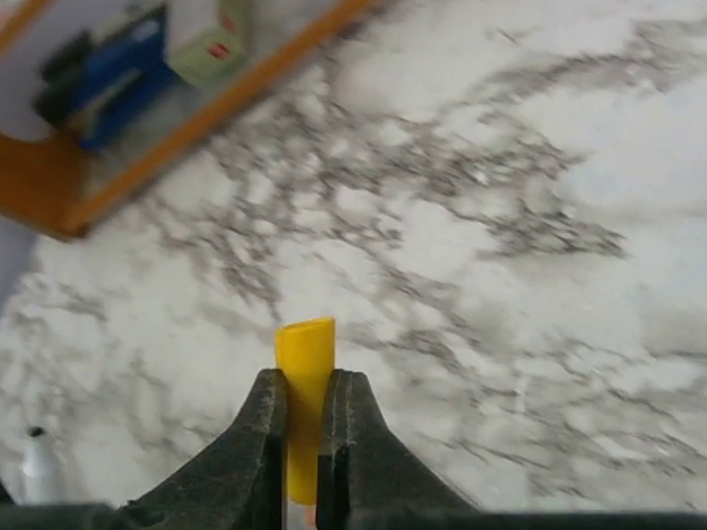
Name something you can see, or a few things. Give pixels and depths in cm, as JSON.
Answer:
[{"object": "yellow pen cap", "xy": [305, 347], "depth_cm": 13.7}]

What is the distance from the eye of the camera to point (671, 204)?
0.946 ft

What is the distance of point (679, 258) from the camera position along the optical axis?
0.28 m

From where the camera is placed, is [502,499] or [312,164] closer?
[502,499]

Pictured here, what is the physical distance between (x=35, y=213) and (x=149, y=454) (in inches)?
9.84

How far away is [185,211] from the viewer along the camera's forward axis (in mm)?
518

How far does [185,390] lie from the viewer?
0.44m

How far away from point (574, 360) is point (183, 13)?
0.41m

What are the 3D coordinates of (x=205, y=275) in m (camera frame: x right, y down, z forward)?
(-0.102, 0.008, 0.469)

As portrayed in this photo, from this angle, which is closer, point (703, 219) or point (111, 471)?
point (703, 219)

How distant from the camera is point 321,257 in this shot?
0.41 metres

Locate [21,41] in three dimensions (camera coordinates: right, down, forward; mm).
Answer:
(-293, -196, 601)

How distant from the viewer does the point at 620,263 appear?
0.958 ft

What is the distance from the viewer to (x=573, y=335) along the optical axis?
292 mm

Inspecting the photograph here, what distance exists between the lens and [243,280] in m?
0.44

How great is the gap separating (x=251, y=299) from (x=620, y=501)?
252mm

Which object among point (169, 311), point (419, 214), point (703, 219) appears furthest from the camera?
point (169, 311)

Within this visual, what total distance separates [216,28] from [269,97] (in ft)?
0.20
